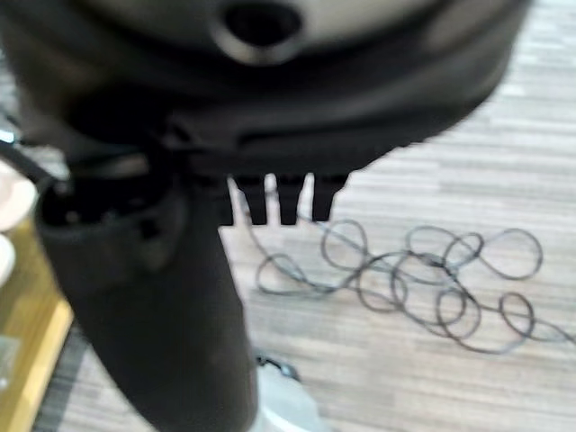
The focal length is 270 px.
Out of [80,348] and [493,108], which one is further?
[493,108]

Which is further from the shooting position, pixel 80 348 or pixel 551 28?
pixel 551 28

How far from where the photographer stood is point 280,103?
0.167 feet

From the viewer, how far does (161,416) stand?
0.301ft

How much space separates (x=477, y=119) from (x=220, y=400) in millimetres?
860

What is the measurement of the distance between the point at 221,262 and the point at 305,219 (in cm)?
56.6

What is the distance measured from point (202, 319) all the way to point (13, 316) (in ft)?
2.224

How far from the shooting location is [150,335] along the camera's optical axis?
0.078m

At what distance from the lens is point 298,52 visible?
0.045m

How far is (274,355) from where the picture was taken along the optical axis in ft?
1.776

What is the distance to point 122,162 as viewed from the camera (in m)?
0.064

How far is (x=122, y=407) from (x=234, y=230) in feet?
1.370

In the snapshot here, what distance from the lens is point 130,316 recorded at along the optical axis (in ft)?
0.243

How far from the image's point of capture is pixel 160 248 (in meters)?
0.070

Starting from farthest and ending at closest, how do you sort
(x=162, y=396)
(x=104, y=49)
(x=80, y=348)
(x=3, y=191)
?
(x=80, y=348), (x=3, y=191), (x=162, y=396), (x=104, y=49)

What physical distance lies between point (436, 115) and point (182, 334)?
87 mm

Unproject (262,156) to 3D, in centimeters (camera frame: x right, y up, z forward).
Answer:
(-0.6, 1.6, 6.3)

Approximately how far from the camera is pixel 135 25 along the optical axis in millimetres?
41

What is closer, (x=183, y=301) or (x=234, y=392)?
(x=183, y=301)

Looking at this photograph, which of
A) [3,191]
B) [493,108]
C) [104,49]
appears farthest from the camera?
[493,108]

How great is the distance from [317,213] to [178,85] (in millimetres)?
79

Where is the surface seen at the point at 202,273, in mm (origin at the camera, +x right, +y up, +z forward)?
(-26, -15, 82)

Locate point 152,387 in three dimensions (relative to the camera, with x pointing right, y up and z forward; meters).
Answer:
(-0.043, -0.052, 0.086)
